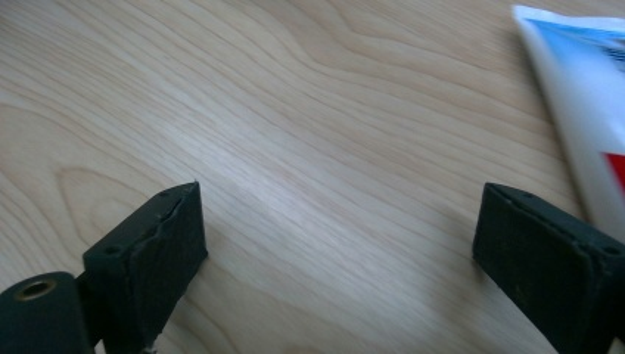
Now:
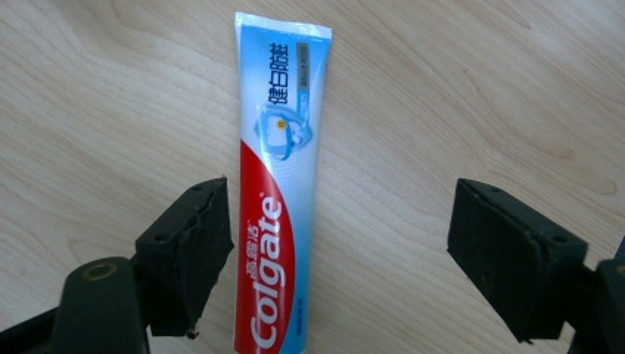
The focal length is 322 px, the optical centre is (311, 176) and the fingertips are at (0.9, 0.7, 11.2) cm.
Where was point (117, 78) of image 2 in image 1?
[353, 89]
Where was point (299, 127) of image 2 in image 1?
out of view
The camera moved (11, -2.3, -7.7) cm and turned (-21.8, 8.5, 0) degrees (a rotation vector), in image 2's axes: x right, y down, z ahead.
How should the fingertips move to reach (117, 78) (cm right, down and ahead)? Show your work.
Same point in image 1: (353, 89)
Lens distortion: small
Without the rotation = (353, 89) rotated by (21.8, -8.5, 0) degrees = (308, -64)
Parallax in x = 308 − 117 = 191 px
Pixels from centre = 308 − 311 = -3 px
Depth = (focal length × move right − pixels from centre × move ahead) ÷ parallax = (322 × 11 − (-3) × (-7.7)) ÷ 191 = (3542 − 23.1) ÷ 191 = 3518.9 ÷ 191 = 18.4 cm
Right of the camera ≈ -11.3 cm
Down from the camera ≈ -5.7 cm
Offset = (right, down, depth) − fingertips = (-11.3, -5.7, 18.4) − (0.9, 0.7, 11.2) = (-12.2, -6.4, 7.2) cm
If I closed now, would that point be between the fingertips? no
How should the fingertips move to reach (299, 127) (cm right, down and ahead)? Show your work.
Same point in image 1: out of view, so can't triangulate
Estimated depth ≈ 17.3 cm
Right of the camera = (x − centre x) × depth ÷ focal length = (299 − 311) × 17.3 ÷ 322 = -0.6 cm
Down from the camera = (y − centre y) × depth ÷ focal length = (127 − 176) × 17.3 ÷ 322 = -2.6 cm
Offset = (right, down, depth) − fingertips = (-0.6, -2.6, 17.3) − (0.9, 0.7, 11.2) = (-1.5, -3.3, 6.1) cm
If I closed now, would that point be between the fingertips? no
